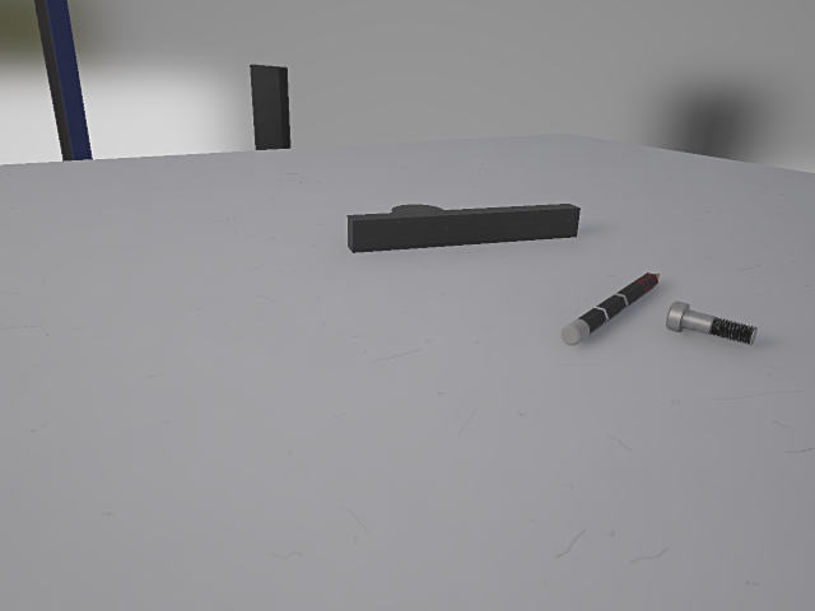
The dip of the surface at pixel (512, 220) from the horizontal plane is 90°.
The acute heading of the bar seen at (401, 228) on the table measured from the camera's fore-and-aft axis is 72°.
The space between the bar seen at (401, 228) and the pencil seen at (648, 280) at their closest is 0.104 m.
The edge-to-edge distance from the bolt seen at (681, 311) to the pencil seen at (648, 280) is 0.025 m.
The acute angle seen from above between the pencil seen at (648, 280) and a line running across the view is 51°.
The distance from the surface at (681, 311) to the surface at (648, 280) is 0.058 m.
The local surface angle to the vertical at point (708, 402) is 90°.
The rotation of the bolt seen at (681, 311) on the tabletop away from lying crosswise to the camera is 39°.
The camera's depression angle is 22°.
